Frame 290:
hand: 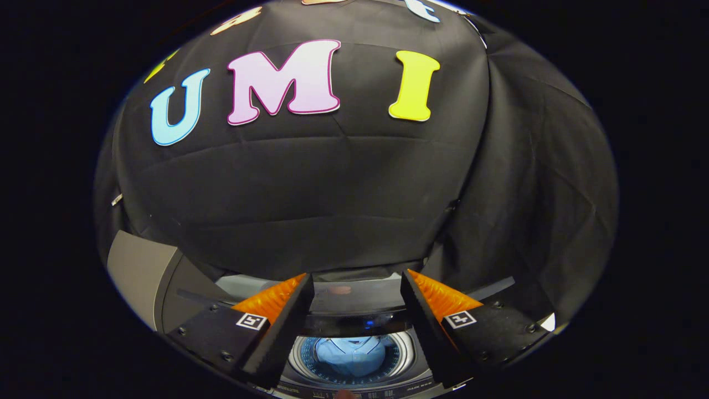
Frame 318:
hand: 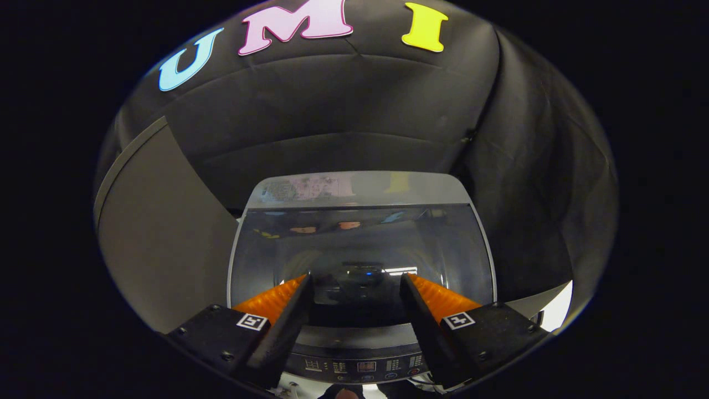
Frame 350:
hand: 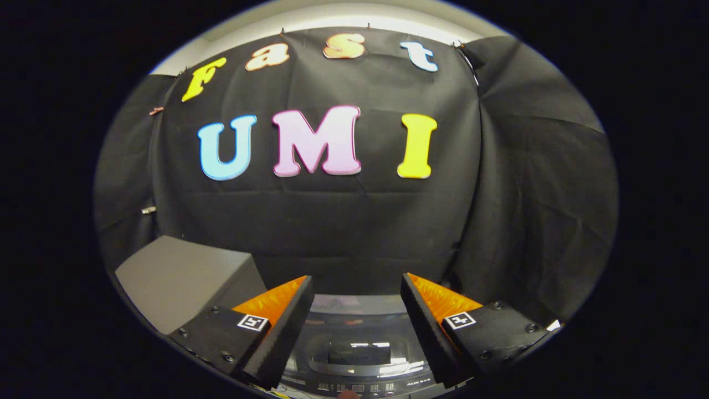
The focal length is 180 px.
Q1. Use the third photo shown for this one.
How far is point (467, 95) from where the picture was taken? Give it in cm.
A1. 58.5

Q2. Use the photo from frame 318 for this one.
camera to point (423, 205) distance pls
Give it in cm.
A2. 23.8

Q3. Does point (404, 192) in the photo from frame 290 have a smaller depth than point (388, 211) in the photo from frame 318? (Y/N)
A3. N.

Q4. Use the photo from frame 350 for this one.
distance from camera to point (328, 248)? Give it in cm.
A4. 78.2

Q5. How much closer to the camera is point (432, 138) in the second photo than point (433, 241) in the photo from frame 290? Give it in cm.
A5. 24.8

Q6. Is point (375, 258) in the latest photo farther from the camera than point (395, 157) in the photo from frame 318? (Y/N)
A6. Y.

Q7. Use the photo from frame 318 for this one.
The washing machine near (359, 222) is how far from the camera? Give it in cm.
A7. 23.5

